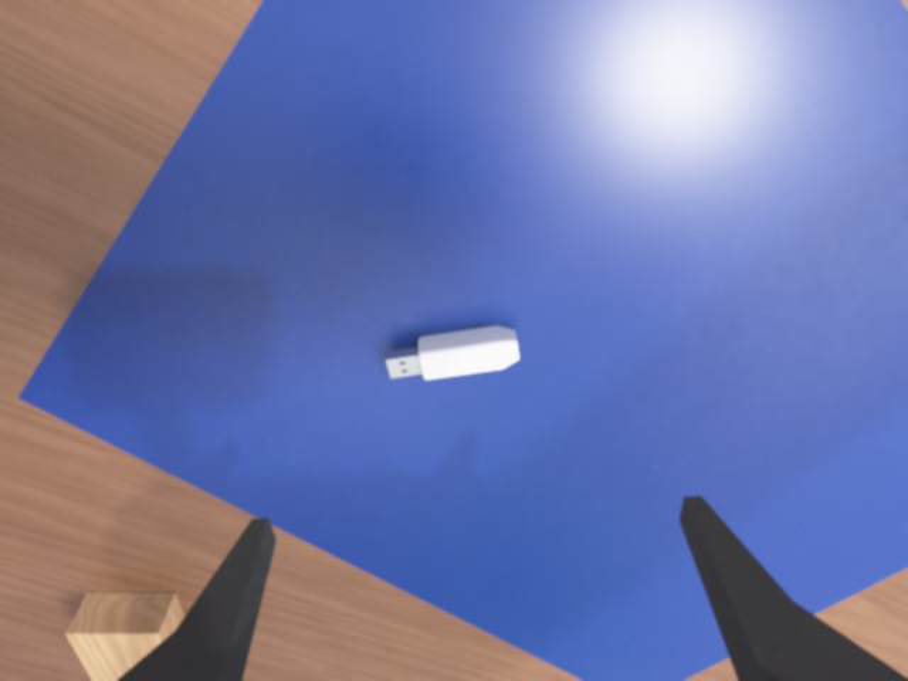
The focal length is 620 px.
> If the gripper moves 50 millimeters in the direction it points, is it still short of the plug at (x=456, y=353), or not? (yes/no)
Yes.
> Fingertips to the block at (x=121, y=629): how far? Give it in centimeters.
Approximately 24.2 centimeters.
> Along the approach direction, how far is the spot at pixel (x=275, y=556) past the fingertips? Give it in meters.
The spot at pixel (x=275, y=556) is 0.096 meters ahead.
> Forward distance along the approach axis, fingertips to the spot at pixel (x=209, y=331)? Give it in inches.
Roughly 3.9 inches.
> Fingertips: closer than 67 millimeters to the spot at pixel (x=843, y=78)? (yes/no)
No.
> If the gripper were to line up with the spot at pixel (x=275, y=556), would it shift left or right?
I'm going with left.
